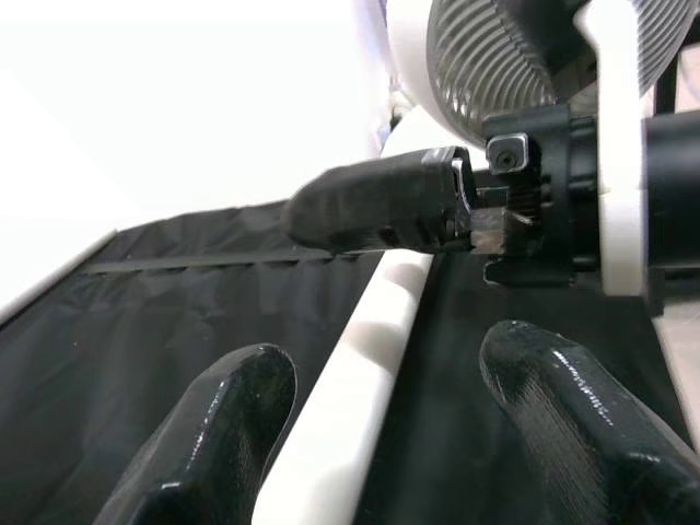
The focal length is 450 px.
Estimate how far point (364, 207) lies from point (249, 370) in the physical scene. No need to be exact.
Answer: 7 centimeters
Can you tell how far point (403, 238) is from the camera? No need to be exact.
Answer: 14 centimeters.
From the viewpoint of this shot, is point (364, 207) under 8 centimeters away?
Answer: no
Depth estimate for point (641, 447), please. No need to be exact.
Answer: Approximately 6 centimeters.
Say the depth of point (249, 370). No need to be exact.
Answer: Roughly 8 centimeters.
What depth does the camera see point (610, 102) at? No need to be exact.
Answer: Point (610, 102) sits about 11 centimeters away.
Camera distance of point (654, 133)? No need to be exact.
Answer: 11 centimeters or so.
